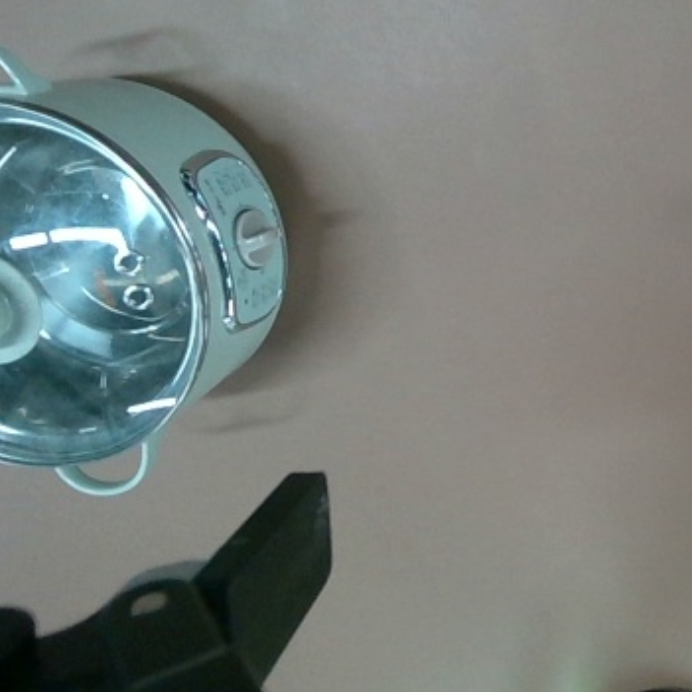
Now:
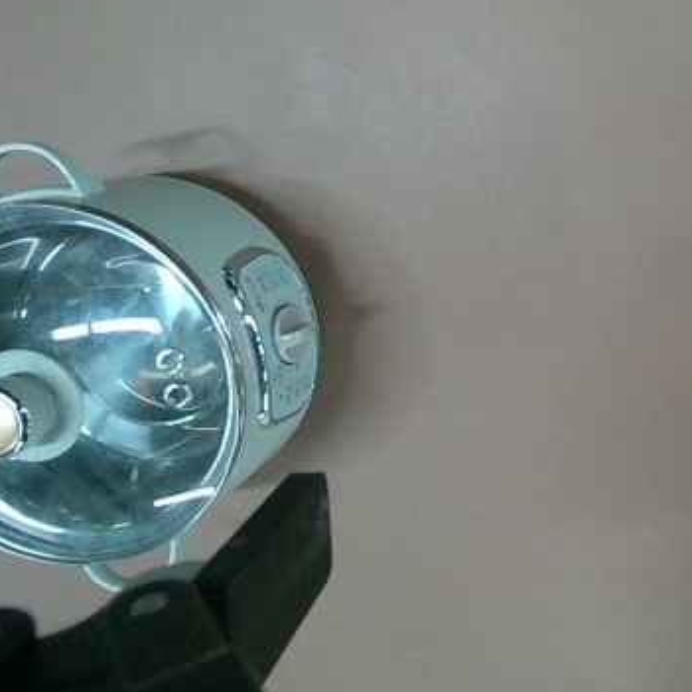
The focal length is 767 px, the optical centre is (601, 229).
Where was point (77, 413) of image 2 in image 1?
[35, 316]
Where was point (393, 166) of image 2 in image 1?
[356, 68]
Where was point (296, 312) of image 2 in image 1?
[259, 216]
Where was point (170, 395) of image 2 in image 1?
[130, 297]
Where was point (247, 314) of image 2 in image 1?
[209, 220]
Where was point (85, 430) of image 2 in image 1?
[44, 334]
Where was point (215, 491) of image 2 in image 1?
[183, 397]
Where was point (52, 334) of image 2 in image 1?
[9, 241]
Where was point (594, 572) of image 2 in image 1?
[567, 475]
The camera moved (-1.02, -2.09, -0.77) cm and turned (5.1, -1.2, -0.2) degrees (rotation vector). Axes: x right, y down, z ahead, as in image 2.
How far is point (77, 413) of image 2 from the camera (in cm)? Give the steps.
Match in image 1: (35, 316)
Lens distortion: too large to triangulate
Estimated depth ≈ 45.9 cm
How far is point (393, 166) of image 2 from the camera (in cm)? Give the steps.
Match in image 1: (356, 68)
Lens distortion: small
Corrected for the turn = (356, 68) rotated by (-5.1, 1.2, 0.2) degrees = (377, 138)
Disparity in y = 138 - 166 = -28 px
Pixels from centre = 138 - 229 = -91 px
Depth = (focal length * move down - pixels from centre * move ahead) / disparity = (767 * (-2.09) - (-91) * (-0.77)) / (-28) = (-1603.03 - 70.07) / (-28) = -1673.1 / (-28) = 59.8 cm
